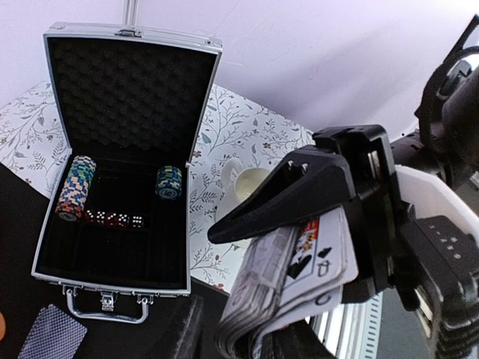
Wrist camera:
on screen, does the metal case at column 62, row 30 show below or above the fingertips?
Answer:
above
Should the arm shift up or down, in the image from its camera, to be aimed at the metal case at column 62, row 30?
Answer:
up
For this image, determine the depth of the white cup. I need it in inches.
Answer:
14.1
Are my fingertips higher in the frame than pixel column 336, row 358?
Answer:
yes
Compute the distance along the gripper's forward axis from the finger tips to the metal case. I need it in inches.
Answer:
7.3
